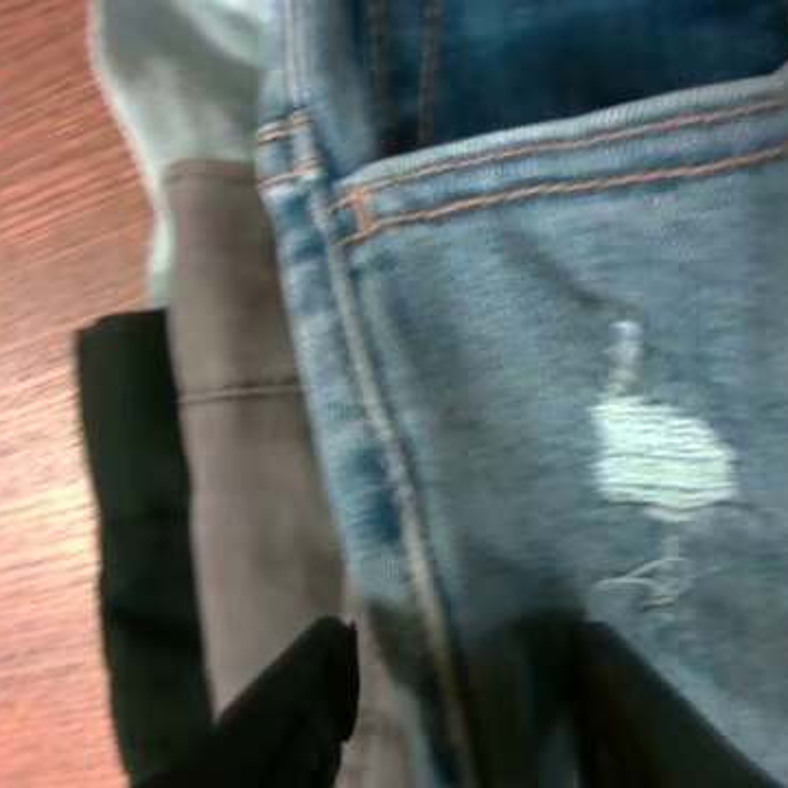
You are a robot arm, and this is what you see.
(1) sideways + vertical offset from gripper axis to the denim at (x=734, y=320)
(A) 4cm right, then 4cm down (B) 4cm left, then 4cm down (C) 4cm right, then 4cm up (D) 4cm left, then 4cm up
Solution: C
(2) What's the remaining forward stroke to the grey garment at (x=272, y=583)? Round it.
Solution: 2cm
(3) So if I just push forward from here, do I pass within 2cm of the grey garment at (x=272, y=583)?
(A) Yes (B) No
Solution: B
(4) what depth is the denim at (x=734, y=320) at
(A) 4cm (B) 11cm (C) 18cm (D) 6cm
Solution: B
